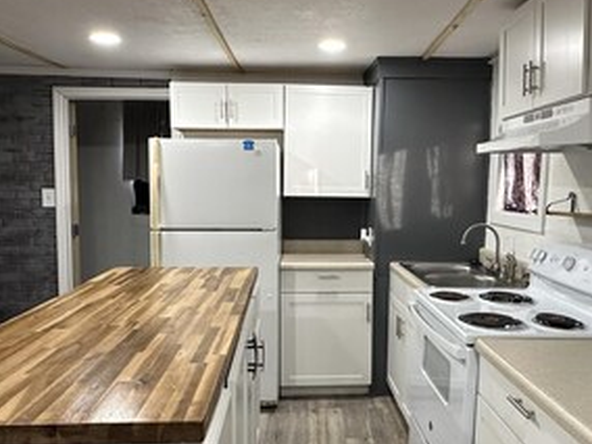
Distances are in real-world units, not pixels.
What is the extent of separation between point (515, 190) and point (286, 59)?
62.0 inches

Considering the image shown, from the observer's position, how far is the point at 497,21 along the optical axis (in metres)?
2.45

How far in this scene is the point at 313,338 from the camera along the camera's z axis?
3451 mm

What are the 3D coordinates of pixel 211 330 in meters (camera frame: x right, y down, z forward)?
(-0.24, 0.32, 1.60)

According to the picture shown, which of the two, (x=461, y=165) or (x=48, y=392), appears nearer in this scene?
(x=48, y=392)

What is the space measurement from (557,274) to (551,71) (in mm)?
866

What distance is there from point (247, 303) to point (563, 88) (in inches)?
51.6

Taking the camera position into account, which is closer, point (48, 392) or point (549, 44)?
point (48, 392)

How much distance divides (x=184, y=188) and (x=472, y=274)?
1.75m

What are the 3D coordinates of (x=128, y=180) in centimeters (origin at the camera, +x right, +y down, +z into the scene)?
(-150, -37, 507)

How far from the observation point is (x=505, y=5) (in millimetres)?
2223

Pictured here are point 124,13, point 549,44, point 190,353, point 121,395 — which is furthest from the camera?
point 124,13

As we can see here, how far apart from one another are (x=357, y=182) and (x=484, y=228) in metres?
0.87

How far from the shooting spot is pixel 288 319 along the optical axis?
3.44m

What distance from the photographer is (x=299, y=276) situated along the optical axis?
3.42 meters

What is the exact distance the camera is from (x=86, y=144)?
5.09 meters

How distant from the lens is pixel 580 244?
7.30 feet

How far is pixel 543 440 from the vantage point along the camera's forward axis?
128cm

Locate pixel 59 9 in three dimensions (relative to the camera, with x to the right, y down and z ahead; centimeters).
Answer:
(-102, -93, 248)

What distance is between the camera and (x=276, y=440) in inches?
116

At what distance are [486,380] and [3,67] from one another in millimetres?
3716

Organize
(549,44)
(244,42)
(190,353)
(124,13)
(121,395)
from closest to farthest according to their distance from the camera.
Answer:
(121,395) < (190,353) < (549,44) < (124,13) < (244,42)

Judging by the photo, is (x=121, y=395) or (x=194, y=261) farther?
(x=194, y=261)
